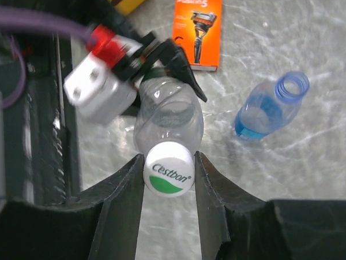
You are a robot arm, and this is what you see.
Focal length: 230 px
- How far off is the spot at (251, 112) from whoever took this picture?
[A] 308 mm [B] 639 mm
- A
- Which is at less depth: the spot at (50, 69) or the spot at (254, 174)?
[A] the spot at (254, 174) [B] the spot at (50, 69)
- A
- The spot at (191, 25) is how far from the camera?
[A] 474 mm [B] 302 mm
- A
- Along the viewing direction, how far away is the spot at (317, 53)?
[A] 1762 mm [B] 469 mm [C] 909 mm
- B
